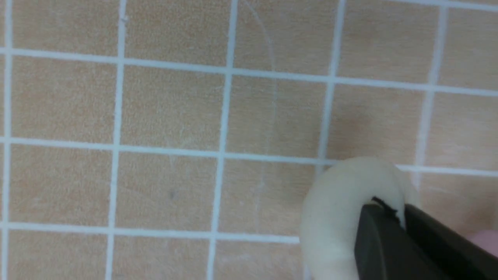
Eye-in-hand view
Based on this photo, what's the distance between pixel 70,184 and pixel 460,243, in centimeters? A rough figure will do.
15 cm
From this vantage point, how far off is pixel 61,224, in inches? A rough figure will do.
6 in
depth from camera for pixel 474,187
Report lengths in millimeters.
175 mm
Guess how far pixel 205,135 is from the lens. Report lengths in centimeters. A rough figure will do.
16 cm
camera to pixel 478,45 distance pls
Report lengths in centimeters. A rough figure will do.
17 cm
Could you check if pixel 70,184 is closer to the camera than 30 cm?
yes
